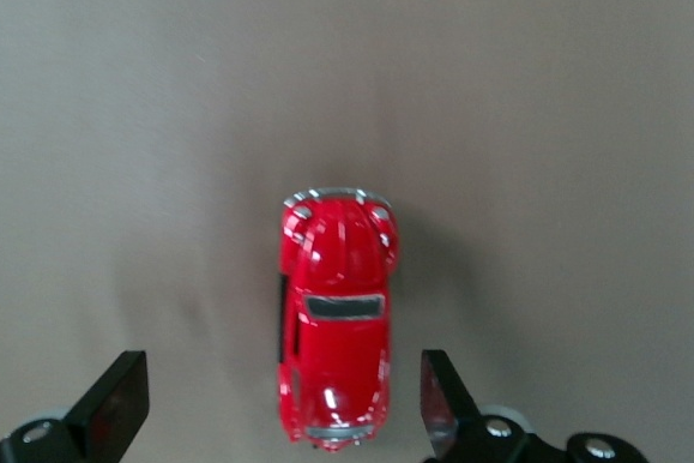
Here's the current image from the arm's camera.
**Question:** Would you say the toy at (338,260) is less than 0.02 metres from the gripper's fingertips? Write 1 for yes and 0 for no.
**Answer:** 0

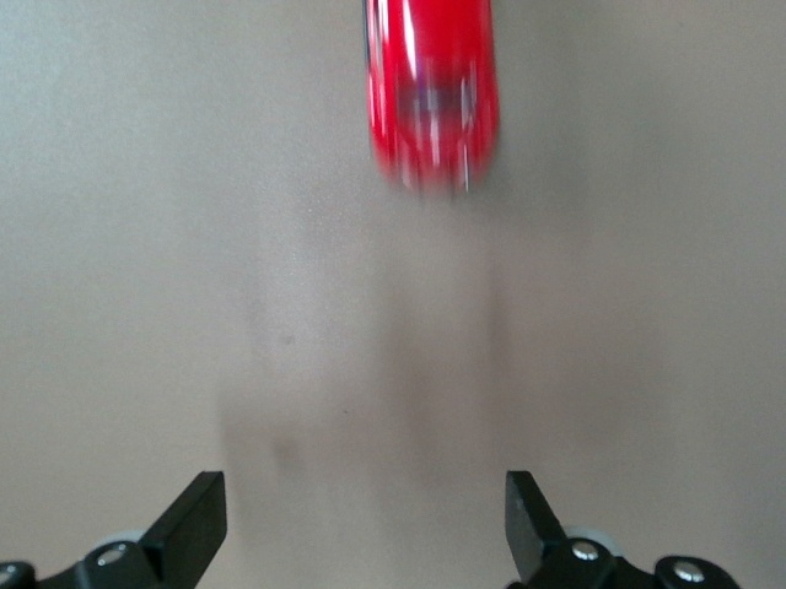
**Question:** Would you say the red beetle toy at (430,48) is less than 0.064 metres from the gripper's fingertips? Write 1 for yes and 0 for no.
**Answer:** 0

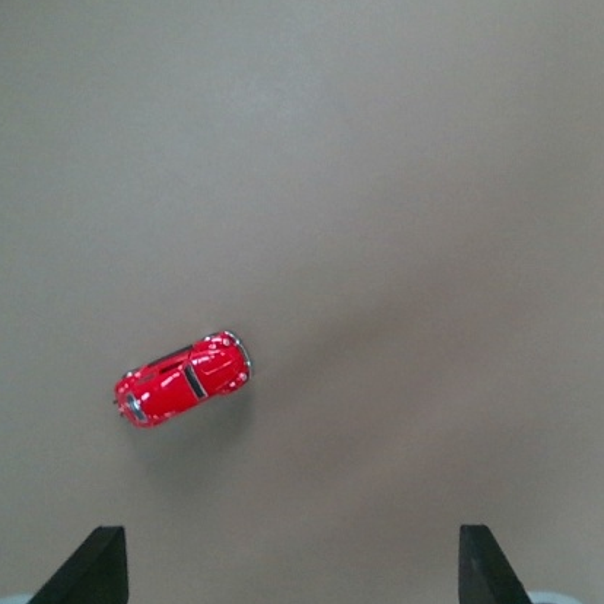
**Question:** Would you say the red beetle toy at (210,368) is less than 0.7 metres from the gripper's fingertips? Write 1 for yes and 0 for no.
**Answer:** 1

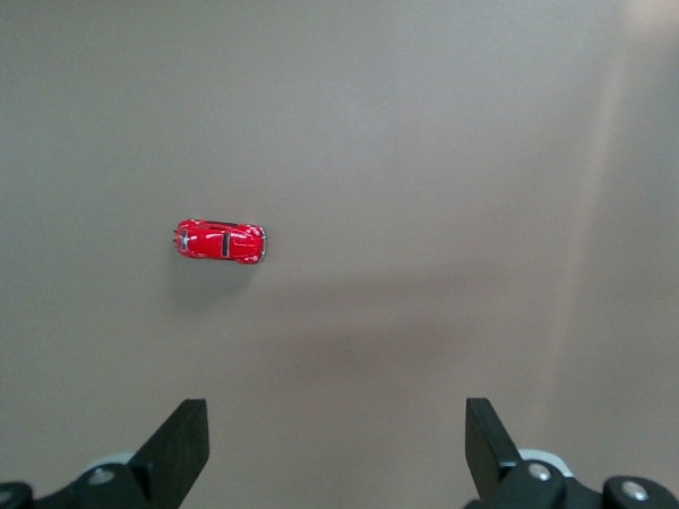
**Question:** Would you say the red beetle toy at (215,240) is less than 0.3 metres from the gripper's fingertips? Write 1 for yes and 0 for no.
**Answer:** 0

